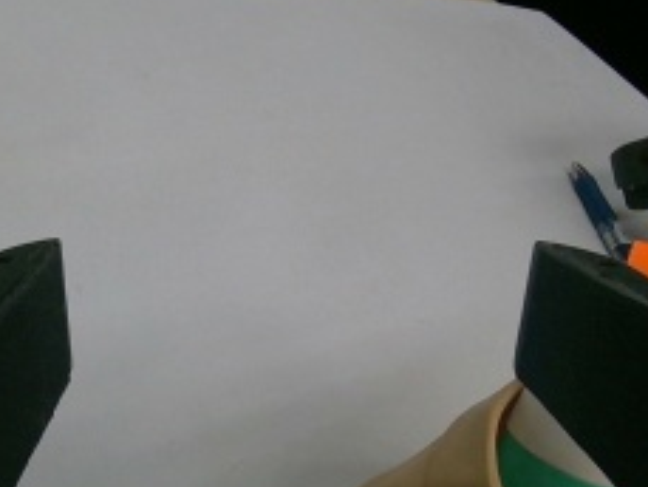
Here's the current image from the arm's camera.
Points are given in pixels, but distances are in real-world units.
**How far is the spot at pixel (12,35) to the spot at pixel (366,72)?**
21.0 cm

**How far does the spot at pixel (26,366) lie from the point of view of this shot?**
7.8 cm

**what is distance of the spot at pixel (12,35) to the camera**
27.7 cm

